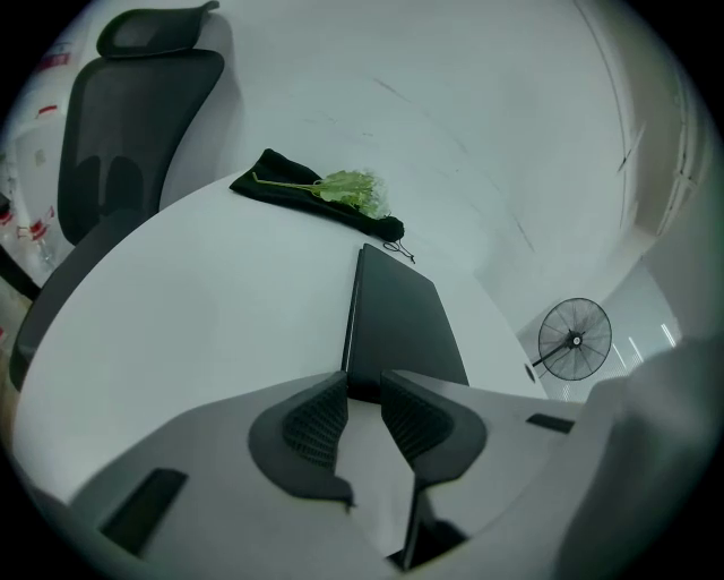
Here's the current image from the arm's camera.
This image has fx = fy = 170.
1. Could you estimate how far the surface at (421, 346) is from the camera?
6.3 inches
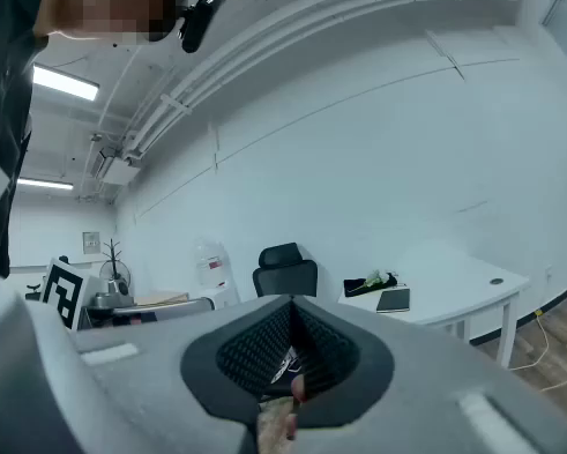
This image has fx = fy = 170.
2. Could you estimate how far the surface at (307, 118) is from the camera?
49.7 inches
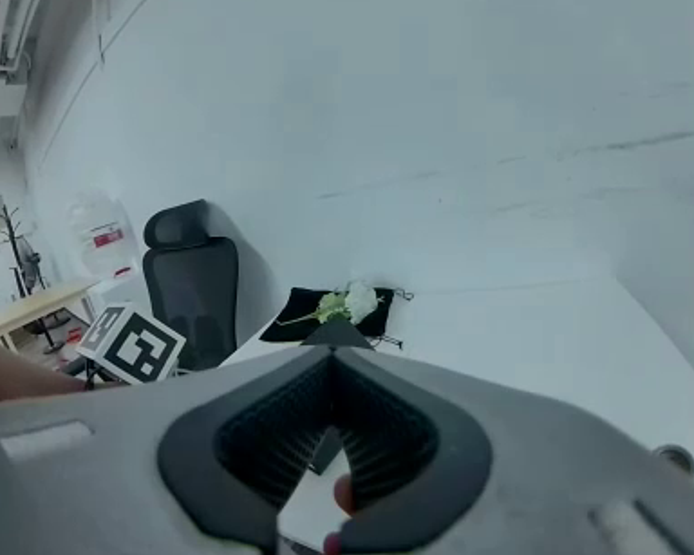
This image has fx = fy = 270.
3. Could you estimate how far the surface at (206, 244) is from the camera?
35.5 inches
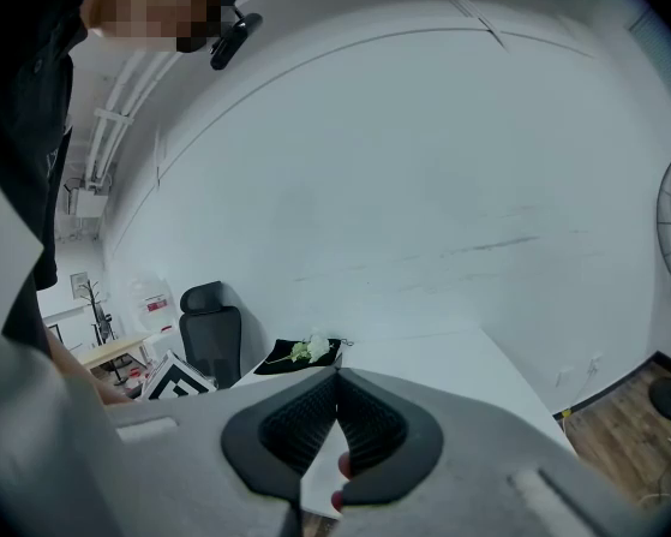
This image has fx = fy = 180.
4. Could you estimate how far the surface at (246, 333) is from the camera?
36.9 inches
